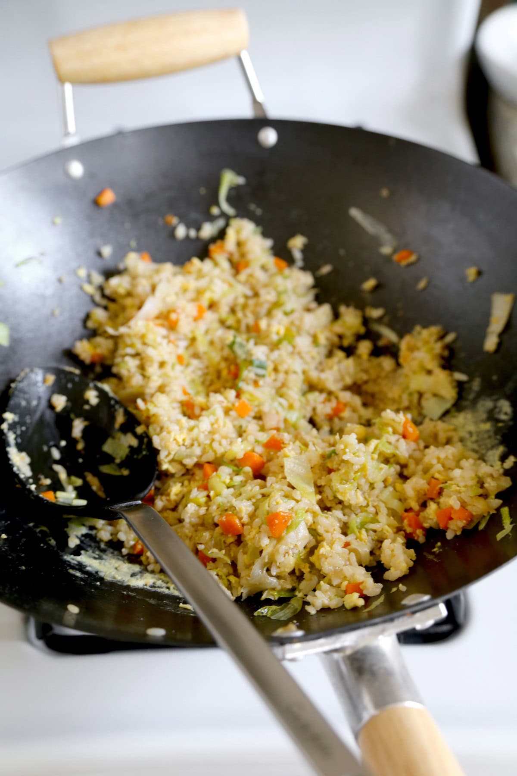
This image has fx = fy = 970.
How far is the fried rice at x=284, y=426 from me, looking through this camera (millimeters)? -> 593
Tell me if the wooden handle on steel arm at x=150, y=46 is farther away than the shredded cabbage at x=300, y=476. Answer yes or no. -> yes
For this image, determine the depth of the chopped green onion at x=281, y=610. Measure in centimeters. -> 50.2
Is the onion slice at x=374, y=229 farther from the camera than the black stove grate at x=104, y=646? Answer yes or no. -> yes
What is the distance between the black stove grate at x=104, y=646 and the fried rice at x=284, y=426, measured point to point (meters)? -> 0.166
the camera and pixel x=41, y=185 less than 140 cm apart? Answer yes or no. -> yes
